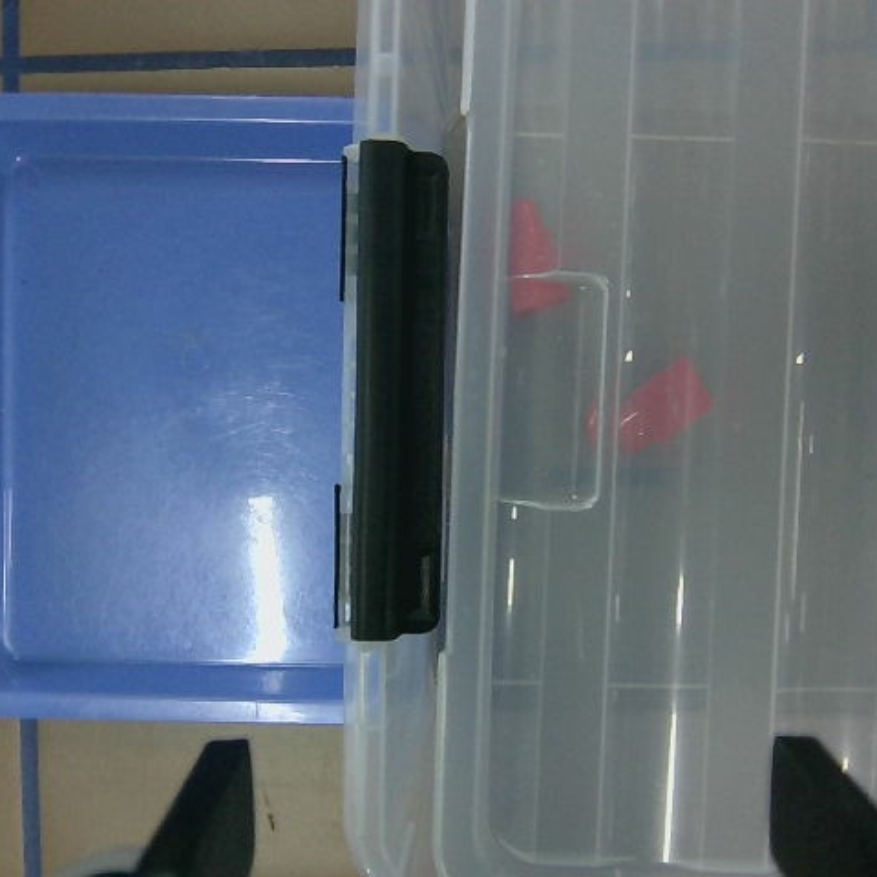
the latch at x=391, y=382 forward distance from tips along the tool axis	144 mm.
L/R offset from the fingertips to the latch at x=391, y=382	Left: 33 mm.
